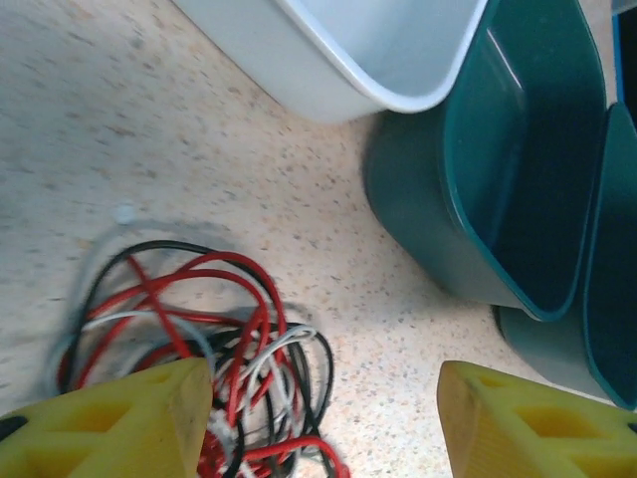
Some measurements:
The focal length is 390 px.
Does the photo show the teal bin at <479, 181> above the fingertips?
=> Yes
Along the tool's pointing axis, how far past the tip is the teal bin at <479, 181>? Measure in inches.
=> 8.9 in
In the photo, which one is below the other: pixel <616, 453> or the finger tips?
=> Pixel <616, 453>
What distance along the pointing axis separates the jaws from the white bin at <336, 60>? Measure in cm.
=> 8.5 cm
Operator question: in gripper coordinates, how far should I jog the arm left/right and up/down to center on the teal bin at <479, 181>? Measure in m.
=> Right by 0.121 m; down by 0.025 m
